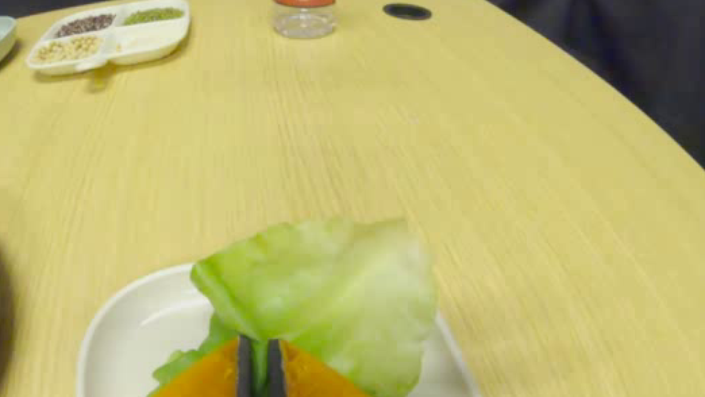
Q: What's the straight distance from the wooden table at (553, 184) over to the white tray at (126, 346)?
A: Approximately 25.3 centimetres
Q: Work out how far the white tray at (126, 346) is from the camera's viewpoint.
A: Approximately 15.0 centimetres
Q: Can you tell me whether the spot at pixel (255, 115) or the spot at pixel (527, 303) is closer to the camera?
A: The spot at pixel (527, 303)
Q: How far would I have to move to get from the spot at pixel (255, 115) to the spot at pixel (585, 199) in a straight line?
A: Approximately 22.8 centimetres
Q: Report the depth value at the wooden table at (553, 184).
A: Approximately 25.5 centimetres
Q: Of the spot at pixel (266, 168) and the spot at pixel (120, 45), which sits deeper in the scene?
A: The spot at pixel (120, 45)
